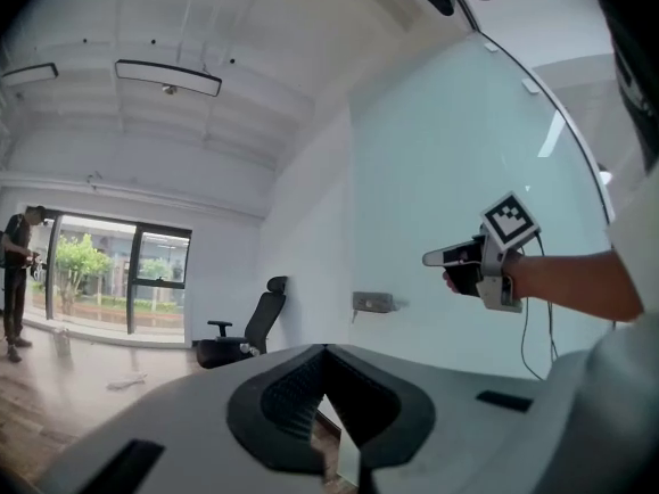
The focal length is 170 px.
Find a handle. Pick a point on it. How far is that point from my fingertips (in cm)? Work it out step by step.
Where the fingertips would meet: at (333, 336), depth ~ 11.0 cm
Handle: at (373, 302), depth ~ 62.3 cm
Forward = object depth - fingertip depth = 62.3 - 11.0 = 51.3 cm
Right of the fingertips ~ 19.0 cm
Down from the fingertips ~ 11.5 cm
Straight-line distance = sqrt(forward**2 + right**2 + down**2) = sqrt(51.3**2 + 19.0**2 + 11.5**2) = 55.9 cm
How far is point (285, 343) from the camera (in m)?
1.603
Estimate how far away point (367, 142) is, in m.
0.778
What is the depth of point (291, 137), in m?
2.476
